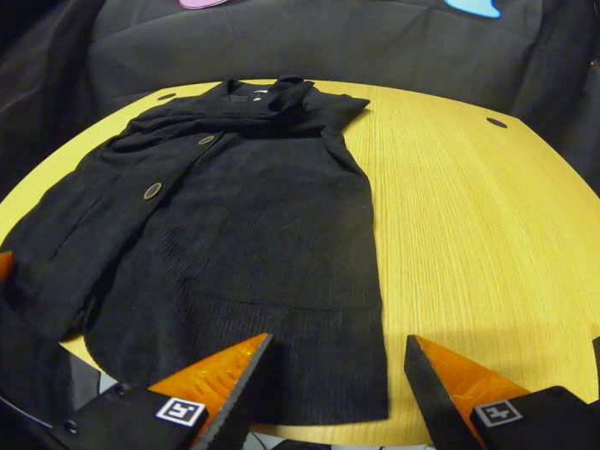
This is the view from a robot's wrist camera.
distance from camera to the point at (349, 75)?
A. 248 centimetres
B. 132 centimetres
C. 37 centimetres
D. 70 centimetres
D. 70 centimetres

Measure how much further back the point at (363, 241) is relative to the point at (205, 386).
A. 21 centimetres
B. 37 centimetres
C. 63 centimetres
D. 12 centimetres
D. 12 centimetres

nearer the camera? the point at (161, 80) or the point at (271, 273)
A. the point at (271, 273)
B. the point at (161, 80)
A. the point at (271, 273)

Which of the point at (298, 296) and the point at (522, 123) is the camera farther from?
A. the point at (522, 123)
B. the point at (298, 296)
A. the point at (522, 123)

What's the length of the vector from the point at (298, 296) to the point at (522, 123)?
A. 26 centimetres
B. 83 centimetres
C. 47 centimetres
B. 83 centimetres

What distance separates the point at (363, 241) from the point at (205, 386)?
A. 16 centimetres
B. 28 centimetres
C. 49 centimetres
A. 16 centimetres

What's the length of the vector from the point at (161, 80) to the point at (349, 75)?
A. 63 centimetres
B. 127 centimetres
C. 31 centimetres
A. 63 centimetres

